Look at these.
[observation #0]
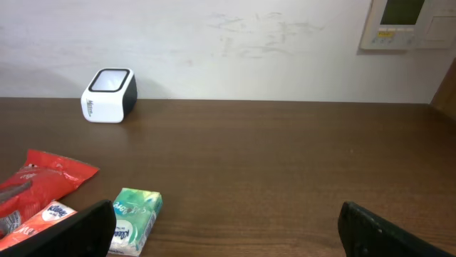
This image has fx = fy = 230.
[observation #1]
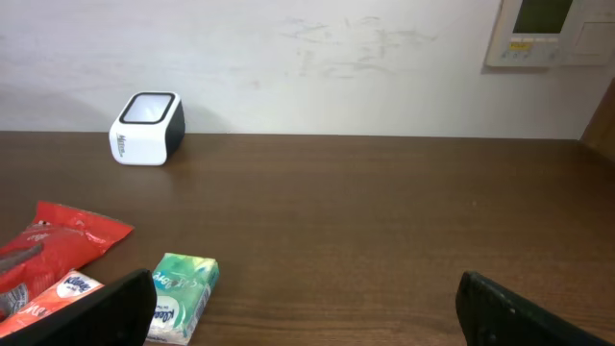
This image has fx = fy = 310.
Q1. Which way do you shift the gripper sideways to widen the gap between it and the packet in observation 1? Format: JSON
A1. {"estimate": "right"}

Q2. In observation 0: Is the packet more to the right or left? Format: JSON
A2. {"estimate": "left"}

